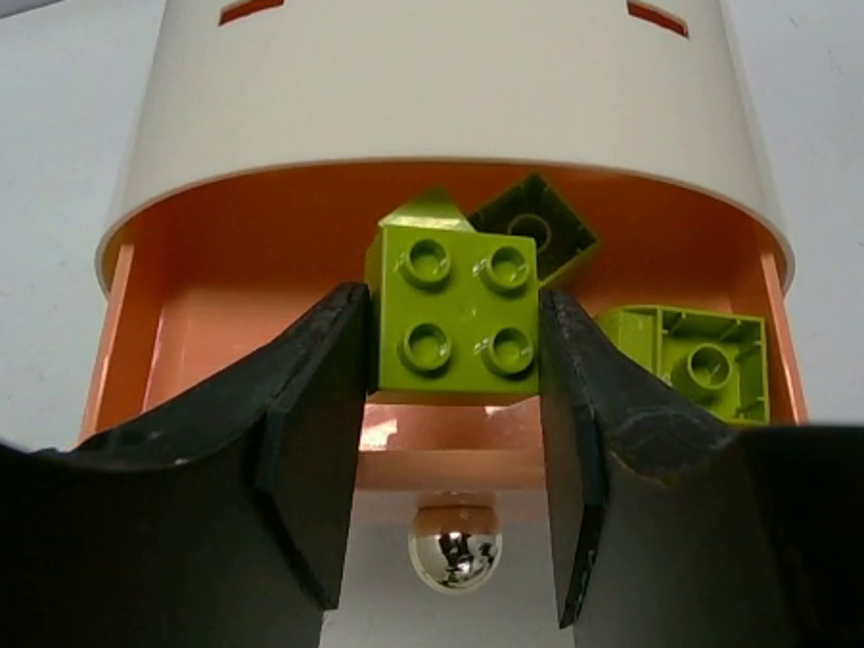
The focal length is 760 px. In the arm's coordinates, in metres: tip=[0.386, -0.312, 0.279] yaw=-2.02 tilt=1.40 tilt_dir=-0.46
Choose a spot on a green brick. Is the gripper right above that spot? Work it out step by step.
Green brick: pixel (454, 294)
Going straight down, the gripper lands at: (454, 304)
Offset right in the image ≈ -0.001 m
Offset up in the image ≈ 0.000 m
Image right, in the arm's axes = (cos(yaw), sin(yaw)) = (cos(-2.02), sin(-2.02)) = (-0.434, -0.901)
Image up, in the arm's axes = (-sin(yaw), cos(yaw)) = (0.901, -0.434)
Move = offset right * image right + offset up * image up = -0.001 * (-0.434, -0.901) + 0.000 * (0.901, -0.434) = (0.000, 0.001) m
Target = tip + move = (0.386, -0.312) + (0.000, 0.001) = (0.386, -0.311) m
Length of the move = sqrt(0.000^2 + 0.001^2) = 0.001 m
Lined up (within 0.02 m)? 0.001 < 0.02, so yes
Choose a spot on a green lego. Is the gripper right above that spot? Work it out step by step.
Green lego: pixel (531, 211)
Going straight down, the gripper lands at: (454, 304)
Offset right in the image ≈ 0.024 m
Offset up in the image ≈ 0.057 m
Image right, in the arm's axes = (cos(yaw), sin(yaw)) = (cos(-2.02), sin(-2.02)) = (-0.434, -0.901)
Image up, in the arm's axes = (-sin(yaw), cos(yaw)) = (0.901, -0.434)
Move = offset right * image right + offset up * image up = 0.024 * (-0.434, -0.901) + 0.057 * (0.901, -0.434) = (0.041, -0.046) m
Target = tip + move = (0.386, -0.312) + (0.041, -0.046) = (0.427, -0.358) m
Length of the move = sqrt(0.041^2 + (-0.046)^2) = 0.062 m
Lined up (within 0.02 m)? 0.062 >= 0.02, so no
